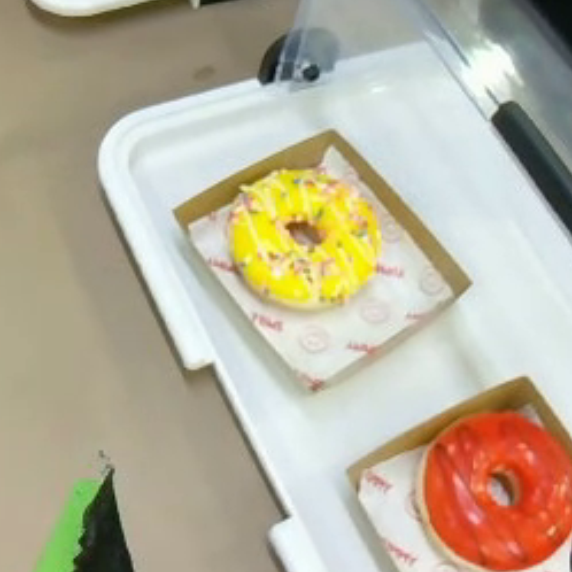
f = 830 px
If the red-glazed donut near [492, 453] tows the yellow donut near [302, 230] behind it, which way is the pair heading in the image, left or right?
right

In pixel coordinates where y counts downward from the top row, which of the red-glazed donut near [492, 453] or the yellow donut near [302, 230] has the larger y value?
the red-glazed donut

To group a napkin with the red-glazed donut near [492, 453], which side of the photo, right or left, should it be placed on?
right

